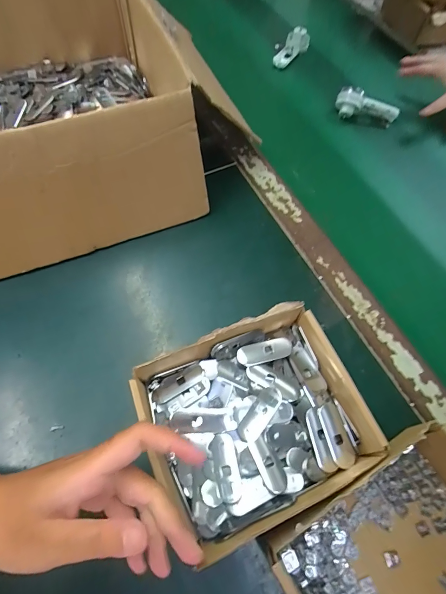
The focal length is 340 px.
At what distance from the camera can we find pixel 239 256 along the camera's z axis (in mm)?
389

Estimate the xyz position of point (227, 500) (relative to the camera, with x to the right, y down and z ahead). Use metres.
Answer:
(0.003, 0.156, 0.257)

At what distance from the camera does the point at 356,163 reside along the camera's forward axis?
553mm

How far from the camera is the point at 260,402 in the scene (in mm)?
290

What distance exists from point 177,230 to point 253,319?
0.546 ft

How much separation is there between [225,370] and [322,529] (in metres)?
0.146

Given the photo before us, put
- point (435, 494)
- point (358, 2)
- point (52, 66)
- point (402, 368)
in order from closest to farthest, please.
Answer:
point (435, 494)
point (402, 368)
point (52, 66)
point (358, 2)

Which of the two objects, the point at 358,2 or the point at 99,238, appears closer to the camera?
the point at 99,238

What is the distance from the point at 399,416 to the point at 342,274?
6.13 inches

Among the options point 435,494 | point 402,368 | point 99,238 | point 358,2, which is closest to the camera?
point 435,494

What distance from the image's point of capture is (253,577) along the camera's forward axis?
0.864ft

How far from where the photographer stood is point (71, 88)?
1.464 ft

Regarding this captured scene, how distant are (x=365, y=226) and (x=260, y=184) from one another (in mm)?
245

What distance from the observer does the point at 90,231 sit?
36.5 centimetres

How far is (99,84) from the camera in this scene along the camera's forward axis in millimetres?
466

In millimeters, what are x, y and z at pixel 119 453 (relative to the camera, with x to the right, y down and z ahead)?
(-62, 94, 201)

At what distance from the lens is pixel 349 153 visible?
54.8 centimetres

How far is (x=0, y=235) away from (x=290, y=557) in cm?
38.4

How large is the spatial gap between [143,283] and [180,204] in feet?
0.327

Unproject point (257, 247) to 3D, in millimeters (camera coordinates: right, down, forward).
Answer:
(41, -58, 396)

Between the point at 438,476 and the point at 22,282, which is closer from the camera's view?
the point at 438,476

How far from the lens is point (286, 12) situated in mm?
1122

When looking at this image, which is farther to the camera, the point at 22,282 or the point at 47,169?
the point at 22,282
